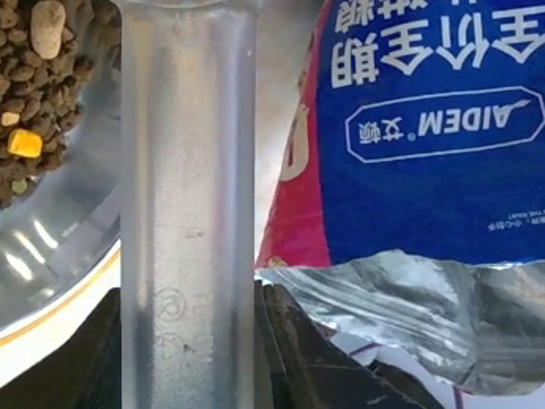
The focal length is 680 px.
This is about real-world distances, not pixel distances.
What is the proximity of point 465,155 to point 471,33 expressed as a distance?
0.149 ft

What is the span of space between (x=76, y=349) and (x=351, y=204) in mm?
185

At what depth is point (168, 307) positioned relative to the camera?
11.6 centimetres

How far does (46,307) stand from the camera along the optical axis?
255 mm

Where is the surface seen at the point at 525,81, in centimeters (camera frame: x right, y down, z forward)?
(9.1, -4.5, 25.8)

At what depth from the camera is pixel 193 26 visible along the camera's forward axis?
0.116 m

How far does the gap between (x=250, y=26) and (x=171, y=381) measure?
63 mm

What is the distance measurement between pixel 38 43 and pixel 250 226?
0.431 feet

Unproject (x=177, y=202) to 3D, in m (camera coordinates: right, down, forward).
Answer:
(-0.017, 0.000, 0.117)

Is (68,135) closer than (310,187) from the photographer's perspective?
Yes

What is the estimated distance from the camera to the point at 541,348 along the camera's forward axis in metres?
0.342

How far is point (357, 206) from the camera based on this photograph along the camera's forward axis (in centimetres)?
27.3

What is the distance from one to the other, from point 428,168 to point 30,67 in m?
0.149

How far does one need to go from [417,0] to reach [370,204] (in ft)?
0.264

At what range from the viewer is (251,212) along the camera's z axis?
4.87 inches

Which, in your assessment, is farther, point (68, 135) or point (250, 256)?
point (68, 135)

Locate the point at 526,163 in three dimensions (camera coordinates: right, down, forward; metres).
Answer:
(0.091, -0.015, 0.257)

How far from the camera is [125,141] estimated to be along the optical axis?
0.391 feet

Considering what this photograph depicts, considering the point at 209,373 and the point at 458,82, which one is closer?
the point at 209,373

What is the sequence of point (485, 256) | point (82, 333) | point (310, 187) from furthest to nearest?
point (310, 187)
point (485, 256)
point (82, 333)

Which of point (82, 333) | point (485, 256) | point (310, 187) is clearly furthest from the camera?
point (310, 187)

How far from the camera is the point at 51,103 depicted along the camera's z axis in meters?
0.238

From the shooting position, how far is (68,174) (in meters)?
0.266
